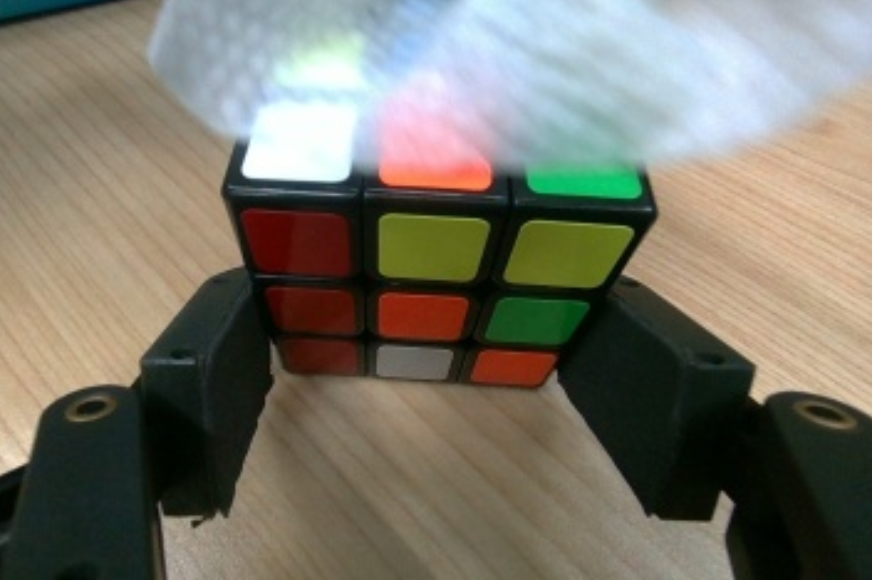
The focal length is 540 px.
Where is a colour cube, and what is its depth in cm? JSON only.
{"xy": [434, 273], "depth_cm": 7.2}
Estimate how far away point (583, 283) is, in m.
0.07
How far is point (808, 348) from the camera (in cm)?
11.9
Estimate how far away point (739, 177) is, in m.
0.15
